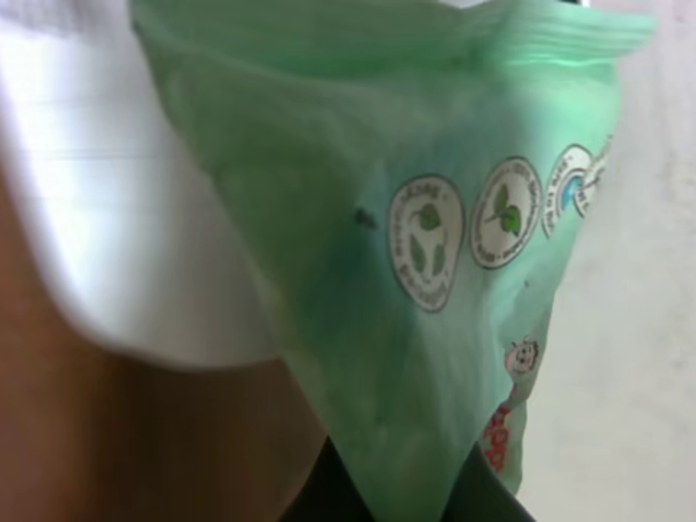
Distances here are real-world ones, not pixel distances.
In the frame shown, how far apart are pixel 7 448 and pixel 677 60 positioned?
0.700 feet

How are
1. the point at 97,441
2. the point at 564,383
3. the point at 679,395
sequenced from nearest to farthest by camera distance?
the point at 97,441, the point at 679,395, the point at 564,383

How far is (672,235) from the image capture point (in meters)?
0.154

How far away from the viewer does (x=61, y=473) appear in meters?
0.134

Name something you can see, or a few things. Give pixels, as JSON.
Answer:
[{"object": "green plastic packet", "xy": [405, 261]}, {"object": "white scanner", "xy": [116, 218]}]

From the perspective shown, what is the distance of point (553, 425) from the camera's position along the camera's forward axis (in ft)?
0.751

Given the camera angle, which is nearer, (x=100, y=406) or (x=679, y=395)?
(x=100, y=406)

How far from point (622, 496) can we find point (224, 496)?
18.7cm

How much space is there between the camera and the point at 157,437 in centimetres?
15.3

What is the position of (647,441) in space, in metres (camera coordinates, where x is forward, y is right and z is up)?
(0.197, 0.132, -0.080)

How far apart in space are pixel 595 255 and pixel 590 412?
8.1 centimetres

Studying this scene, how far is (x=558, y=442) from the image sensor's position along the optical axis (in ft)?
0.757

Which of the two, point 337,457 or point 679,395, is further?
point 679,395

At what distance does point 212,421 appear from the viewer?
16.7cm

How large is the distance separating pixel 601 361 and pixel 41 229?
8.07 inches

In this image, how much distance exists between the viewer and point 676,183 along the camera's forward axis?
147 mm

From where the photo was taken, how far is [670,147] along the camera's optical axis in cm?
14.4

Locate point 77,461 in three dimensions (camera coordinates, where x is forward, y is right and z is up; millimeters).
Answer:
(137, -75, -56)
